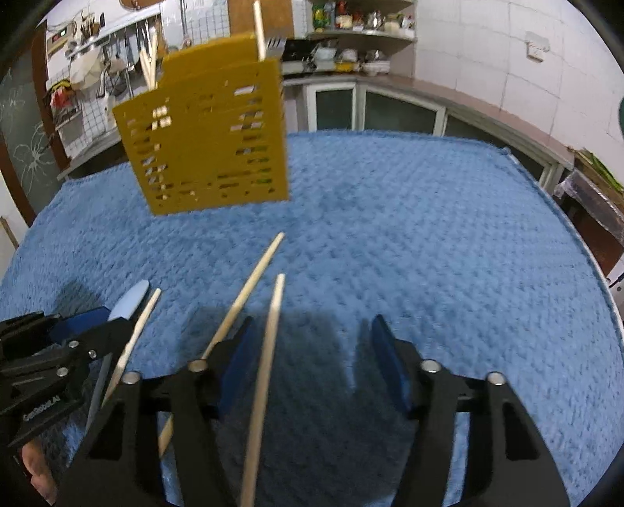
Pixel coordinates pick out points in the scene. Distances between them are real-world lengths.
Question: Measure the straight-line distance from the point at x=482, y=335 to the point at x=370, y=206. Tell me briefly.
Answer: It comes to 14.2 cm.

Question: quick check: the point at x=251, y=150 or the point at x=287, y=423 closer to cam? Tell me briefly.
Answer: The point at x=287, y=423 is in front.

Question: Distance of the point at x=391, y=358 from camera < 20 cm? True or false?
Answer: True.

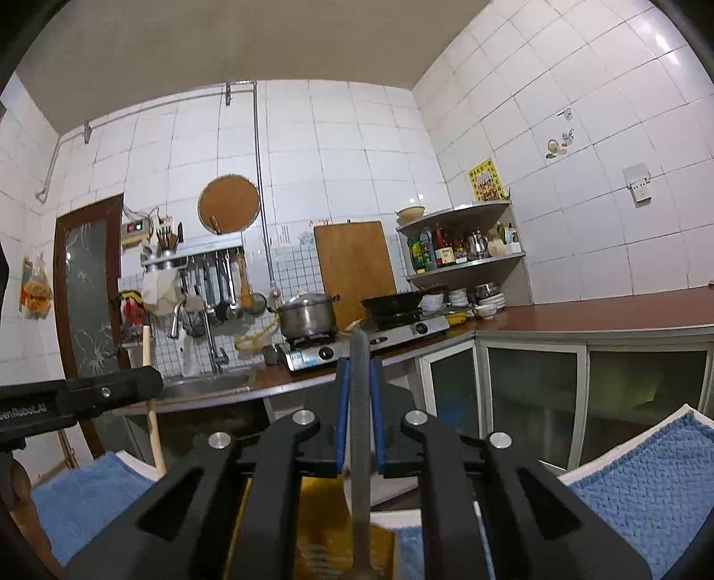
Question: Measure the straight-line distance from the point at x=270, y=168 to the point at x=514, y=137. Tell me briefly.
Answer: It comes to 147.4 cm.

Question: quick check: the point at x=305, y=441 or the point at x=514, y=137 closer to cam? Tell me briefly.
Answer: The point at x=305, y=441 is in front.

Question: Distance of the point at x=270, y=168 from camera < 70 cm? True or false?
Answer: False.

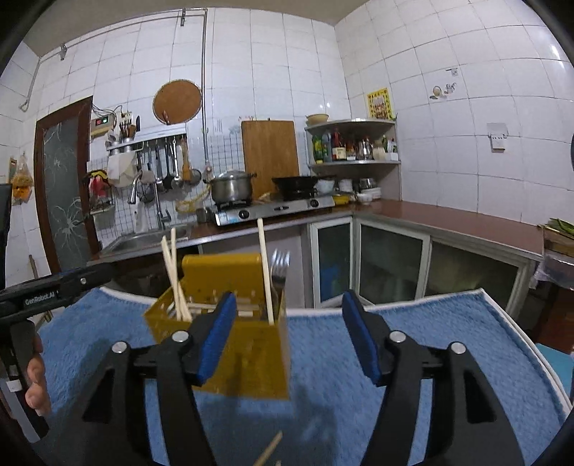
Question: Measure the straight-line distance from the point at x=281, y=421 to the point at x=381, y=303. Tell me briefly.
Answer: It comes to 122.3 cm.

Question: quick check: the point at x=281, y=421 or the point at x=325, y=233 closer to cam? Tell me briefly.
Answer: The point at x=281, y=421 is in front.

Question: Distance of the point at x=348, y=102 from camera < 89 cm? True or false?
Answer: False.

